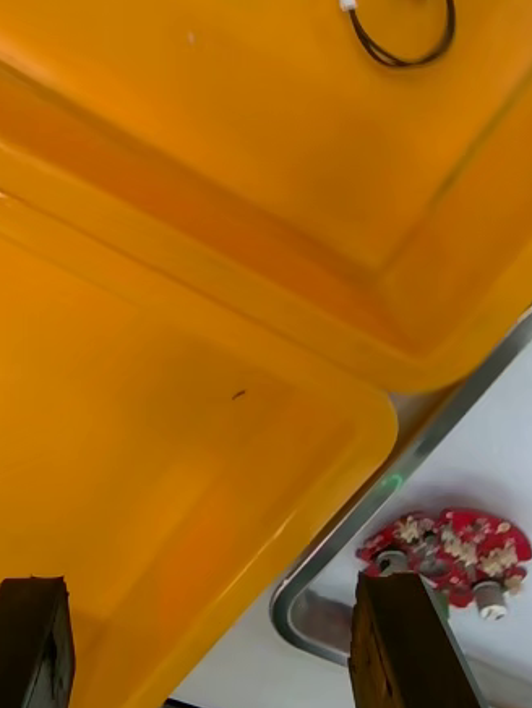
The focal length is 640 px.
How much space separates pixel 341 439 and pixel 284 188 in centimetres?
10.5

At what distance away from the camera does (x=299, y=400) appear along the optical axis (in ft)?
0.98

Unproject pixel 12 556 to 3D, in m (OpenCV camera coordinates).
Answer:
(-0.140, 0.112, 0.351)

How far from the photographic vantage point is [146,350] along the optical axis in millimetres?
295

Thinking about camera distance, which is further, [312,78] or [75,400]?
[75,400]

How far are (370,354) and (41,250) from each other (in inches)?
4.66

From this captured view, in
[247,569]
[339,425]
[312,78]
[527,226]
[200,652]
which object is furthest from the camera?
[200,652]

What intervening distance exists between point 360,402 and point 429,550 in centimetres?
15.9

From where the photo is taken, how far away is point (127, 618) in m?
0.37

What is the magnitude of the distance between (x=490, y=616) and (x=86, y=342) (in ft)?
0.88

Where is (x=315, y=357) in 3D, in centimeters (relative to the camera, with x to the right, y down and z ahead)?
(1.7, 0.1, 23.0)

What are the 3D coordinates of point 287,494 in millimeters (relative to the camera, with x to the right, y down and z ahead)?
(9, 59, 279)

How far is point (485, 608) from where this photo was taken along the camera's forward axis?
1.223 feet

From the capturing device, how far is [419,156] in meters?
0.26

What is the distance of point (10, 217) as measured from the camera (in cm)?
19.1

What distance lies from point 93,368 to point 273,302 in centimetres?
11.8

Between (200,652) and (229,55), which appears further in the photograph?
(200,652)

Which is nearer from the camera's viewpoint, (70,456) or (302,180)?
(302,180)

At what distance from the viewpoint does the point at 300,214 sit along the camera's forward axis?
0.883ft

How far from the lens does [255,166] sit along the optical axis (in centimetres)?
25.6

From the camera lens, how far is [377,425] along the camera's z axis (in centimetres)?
24.9

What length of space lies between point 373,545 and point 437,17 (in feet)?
0.87

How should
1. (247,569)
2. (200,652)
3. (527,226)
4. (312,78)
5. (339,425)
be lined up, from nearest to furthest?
(527,226)
(312,78)
(339,425)
(247,569)
(200,652)
